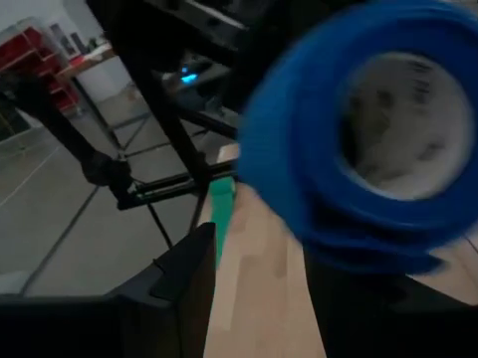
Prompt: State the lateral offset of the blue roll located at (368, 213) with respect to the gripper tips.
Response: 1.5 centimetres to the right or so.

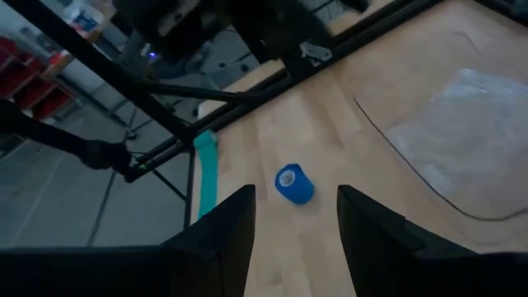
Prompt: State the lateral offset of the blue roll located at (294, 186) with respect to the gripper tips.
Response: 3.5 centimetres to the right or so.

